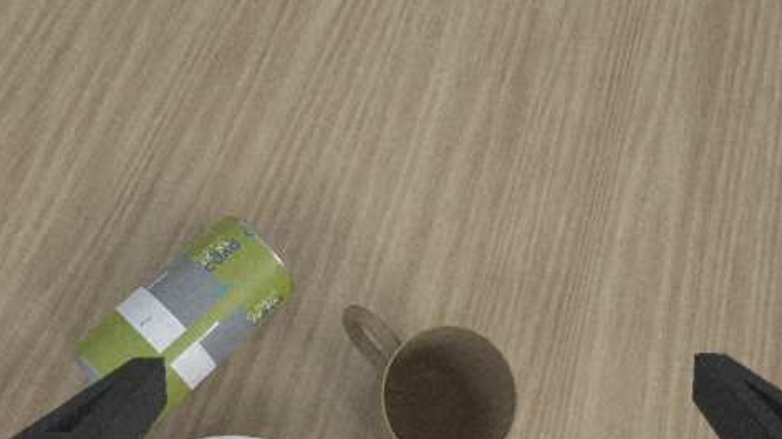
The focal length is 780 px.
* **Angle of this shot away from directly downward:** 20 deg
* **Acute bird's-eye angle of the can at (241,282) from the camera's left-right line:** 46 deg
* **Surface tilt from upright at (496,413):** 2 deg
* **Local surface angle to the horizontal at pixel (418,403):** 0 deg
